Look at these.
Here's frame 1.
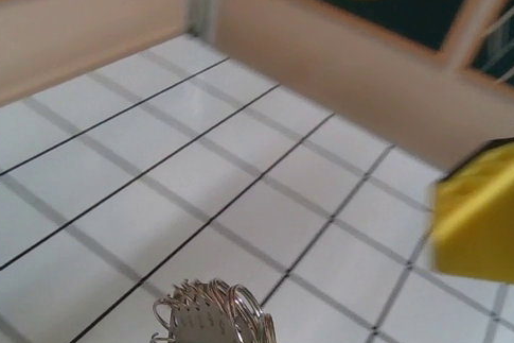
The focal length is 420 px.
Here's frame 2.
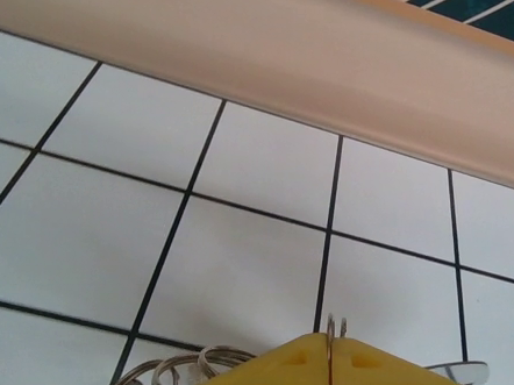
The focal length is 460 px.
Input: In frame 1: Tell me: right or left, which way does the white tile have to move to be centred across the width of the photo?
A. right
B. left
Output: B.
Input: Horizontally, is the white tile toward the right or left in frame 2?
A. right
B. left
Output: A.
